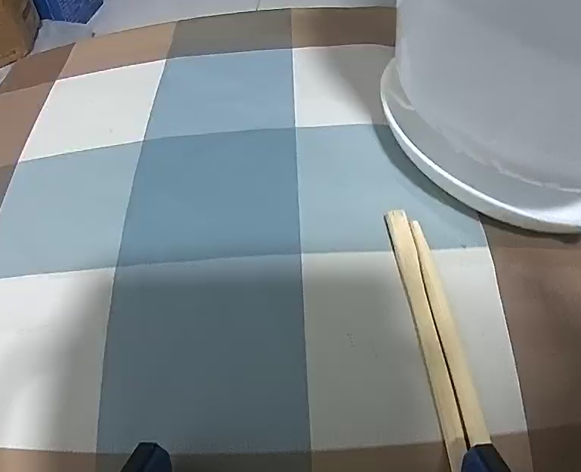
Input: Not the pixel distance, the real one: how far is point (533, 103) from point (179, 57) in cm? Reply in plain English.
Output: The 3D distance between point (533, 103) and point (179, 57) comes to 17 cm.
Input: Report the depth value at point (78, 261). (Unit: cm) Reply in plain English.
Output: Looking through the camera, point (78, 261) is about 16 cm away.
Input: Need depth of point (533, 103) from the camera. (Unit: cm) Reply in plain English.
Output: Looking through the camera, point (533, 103) is about 11 cm away.
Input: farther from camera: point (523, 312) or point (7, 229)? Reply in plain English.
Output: From the camera's viewpoint, the farther of point (523, 312) and point (7, 229) is point (7, 229).
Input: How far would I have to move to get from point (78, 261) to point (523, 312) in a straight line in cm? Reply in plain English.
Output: Measured in 3D, the distance from point (78, 261) to point (523, 312) is 15 cm.
